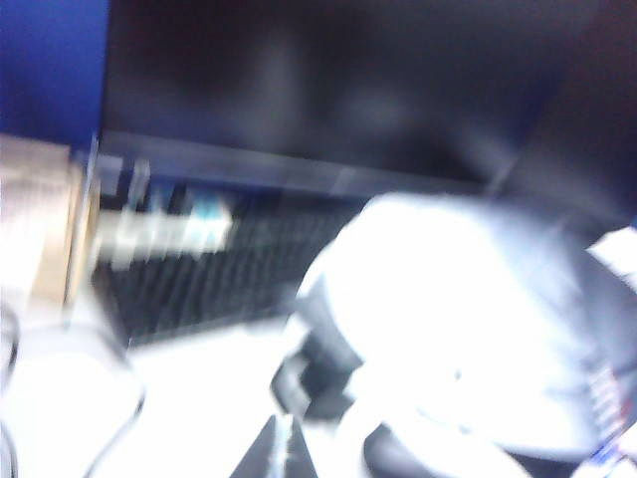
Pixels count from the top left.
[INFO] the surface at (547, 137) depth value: 737 mm
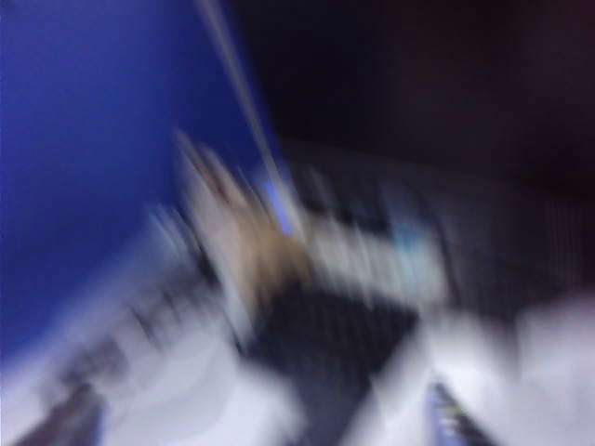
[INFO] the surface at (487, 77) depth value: 289 mm
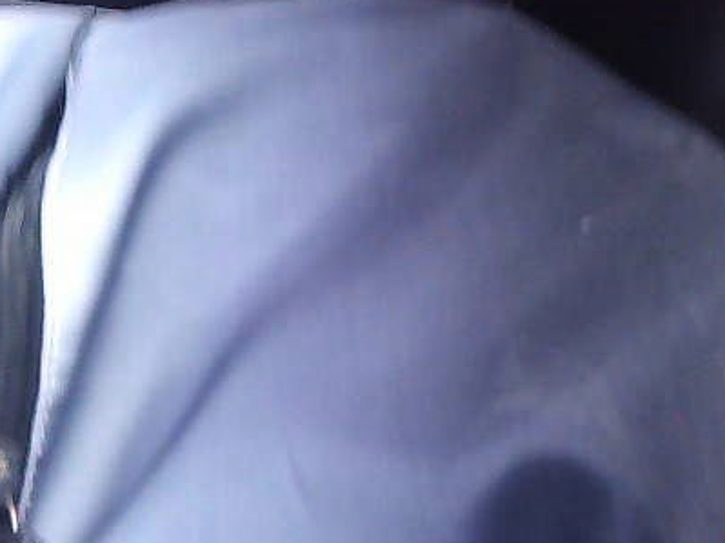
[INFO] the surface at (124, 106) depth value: 236 mm
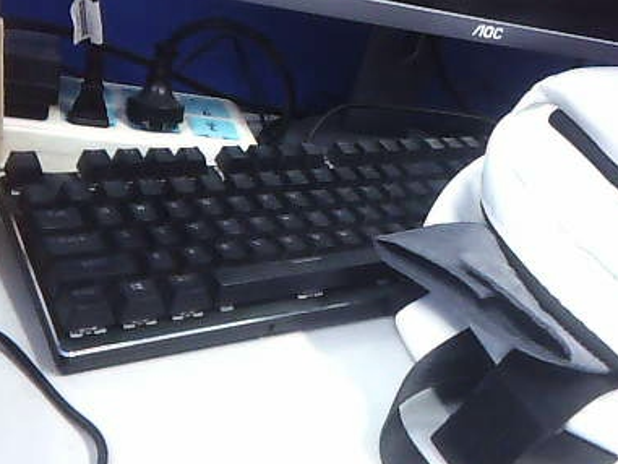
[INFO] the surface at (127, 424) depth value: 315 mm
